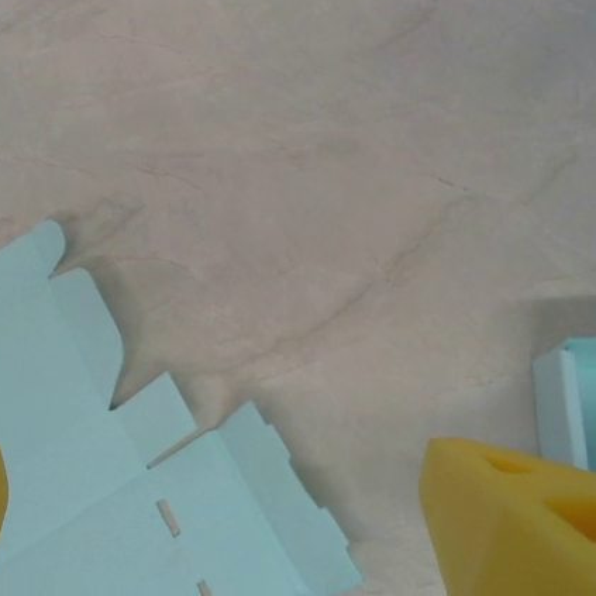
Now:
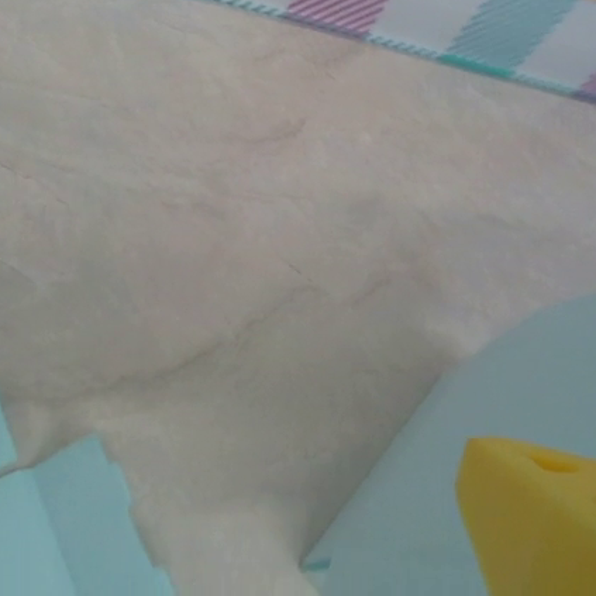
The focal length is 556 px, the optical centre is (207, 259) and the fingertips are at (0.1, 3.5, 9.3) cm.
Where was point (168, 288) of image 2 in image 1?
[309, 242]
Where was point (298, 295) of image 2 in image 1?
[453, 210]
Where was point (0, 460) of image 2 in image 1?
[187, 428]
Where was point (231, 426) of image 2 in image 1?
[393, 365]
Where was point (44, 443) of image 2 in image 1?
[224, 406]
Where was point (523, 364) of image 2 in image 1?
out of view
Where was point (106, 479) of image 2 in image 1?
[266, 437]
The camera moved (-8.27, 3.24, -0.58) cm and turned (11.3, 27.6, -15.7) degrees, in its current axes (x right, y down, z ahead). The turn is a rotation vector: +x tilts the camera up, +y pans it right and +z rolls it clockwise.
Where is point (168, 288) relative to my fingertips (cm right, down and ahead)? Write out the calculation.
In image 1: (309, 242)
Lens distortion: small
With the camera's turn undone = (309, 242) rotated by (-11.3, -27.6, 15.7) degrees = (22, 346)
Disparity in x = 22 − 168 = -146 px
Pixels from centre = 22 − 207 = -185 px
Depth = (focal length × move right − pixels from centre × move ahead) ÷ disparity = (556 × (-8.27) − (-185) × (-0.58)) ÷ (-146) = (-4598.12 − 107.3) ÷ (-146) = -4705.42 ÷ (-146) = 32.2 cm
Right of the camera = (x − centre x) × depth ÷ focal length = (168 − 207) × 32.2 ÷ 556 = -2.3 cm
Down from the camera = (y − centre y) × depth ÷ focal length = (288 − 259) × 32.2 ÷ 556 = 1.7 cm
From the fingertips = (right, down, depth) − fingertips = (-2.3, 1.7, 32.2) − (0.1, 3.5, 9.3) = (-2.4, -1.8, 22.9) cm
Would closing now pinch that exact spot? no
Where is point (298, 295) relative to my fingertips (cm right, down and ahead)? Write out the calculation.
In image 1: (453, 210)
Lens distortion: small
With the camera's turn undone = (453, 210) rotated by (-11.3, -27.6, 15.7) degrees = (163, 348)
Disparity in x = 163 − 298 = -135 px
Pixels from centre = 163 − 207 = -44 px
Depth = (focal length × move right − pixels from centre × move ahead) ÷ disparity = (556 × (-8.27) − (-44) × (-0.58)) ÷ (-135) = (-4598.12 − 25.52) ÷ (-135) = -4623.64 ÷ (-135) = 34.2 cm
Right of the camera = (x − centre x) × depth ÷ focal length = (298 − 207) × 34.2 ÷ 556 = 5.6 cm
Down from the camera = (y − centre y) × depth ÷ focal length = (295 − 259) × 34.2 ÷ 556 = 2.2 cm
From the fingertips = (right, down, depth) − fingertips = (5.6, 2.2, 34.2) − (0.1, 3.5, 9.3) = (5.5, -1.3, 24.9) cm
Would closing now pinch that exact spot? no
